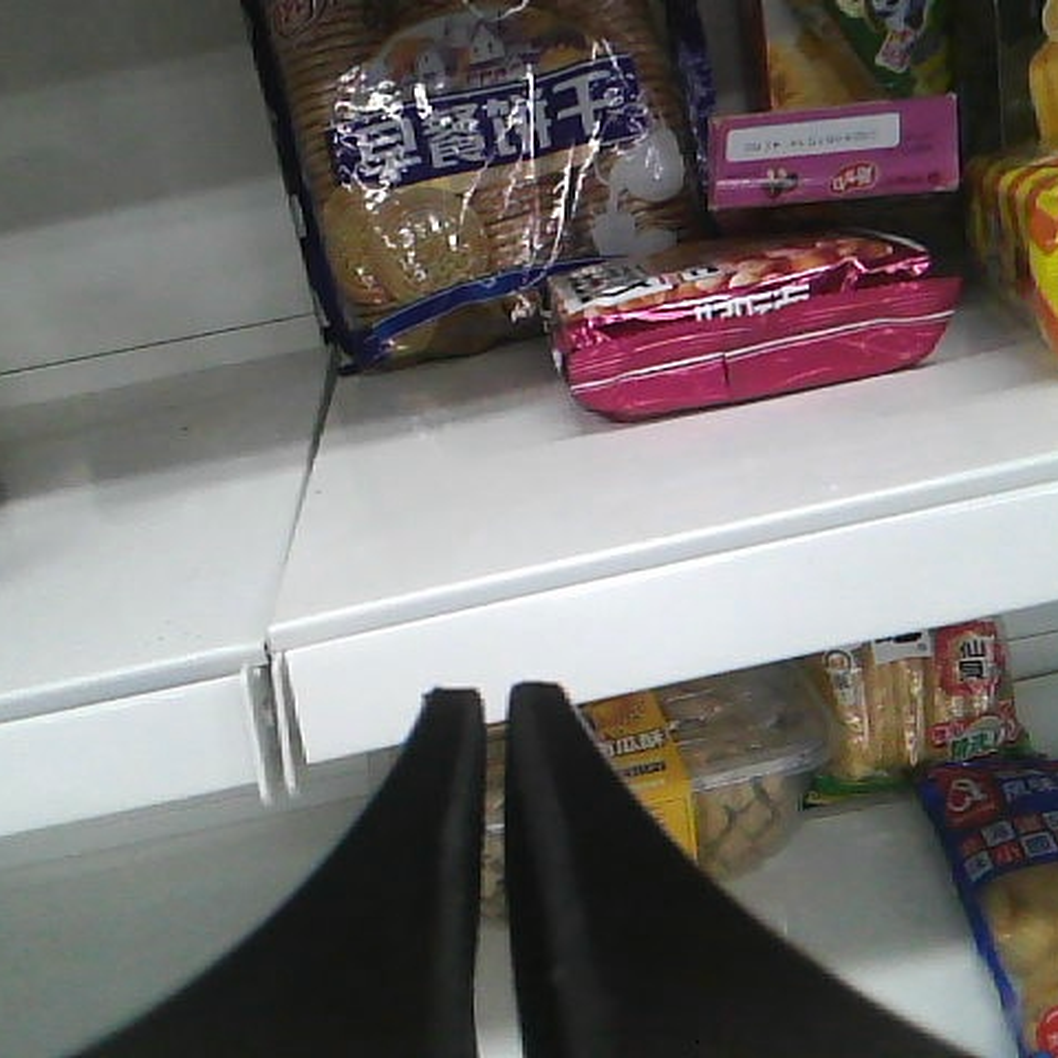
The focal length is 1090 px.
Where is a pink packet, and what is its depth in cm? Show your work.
Position in the image: (699, 325)
Edges: (557, 349), (958, 281)
Size in the image = sqrt((958 - 557)**2 + (349 - 281)**2) = 407 px
True size ~ 12.5 cm
Depth = focal length * true size / size in the image = 1090 * 12.5 / 407 = 33.5 cm
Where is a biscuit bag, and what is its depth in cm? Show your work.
Position in the image: (474, 148)
Edges: (297, 192), (679, 96)
Size in the image = sqrt((679 - 297)**2 + (192 - 96)**2) = 394 px
True size ~ 18.1 cm
Depth = focal length * true size / size in the image = 1090 * 18.1 / 394 = 50.1 cm
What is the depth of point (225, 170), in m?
0.57
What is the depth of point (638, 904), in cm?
7.5
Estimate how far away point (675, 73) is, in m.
0.49
